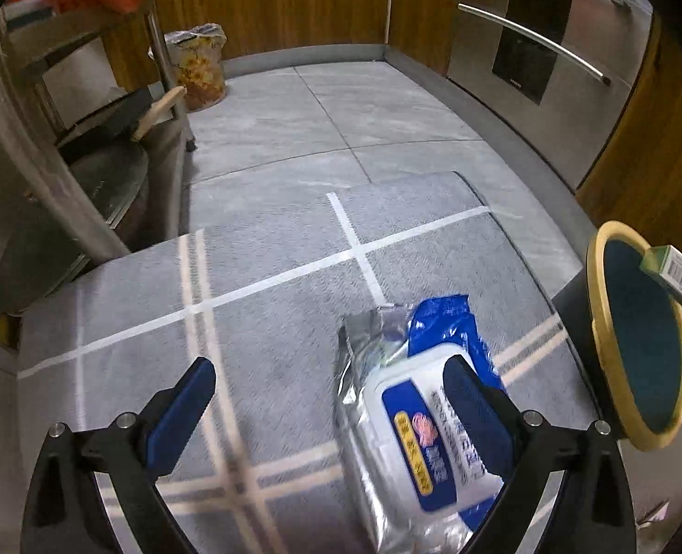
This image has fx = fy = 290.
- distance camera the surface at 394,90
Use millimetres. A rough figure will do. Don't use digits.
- Eight hundred eighty-six millimetres.
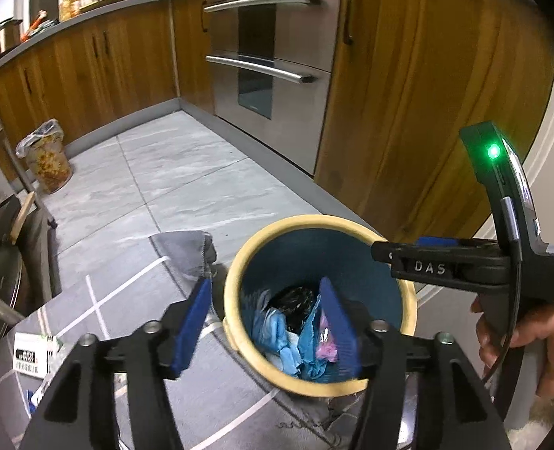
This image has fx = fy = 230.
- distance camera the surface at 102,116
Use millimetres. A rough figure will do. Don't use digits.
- Nine hundred twenty-six millimetres.
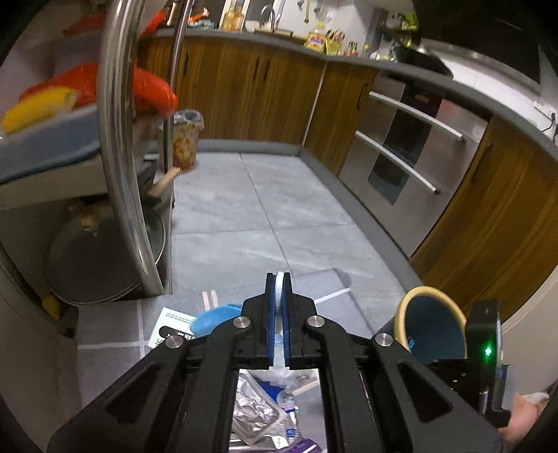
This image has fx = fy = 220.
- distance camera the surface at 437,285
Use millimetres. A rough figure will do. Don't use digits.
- Five hundred eighty-nine millimetres.
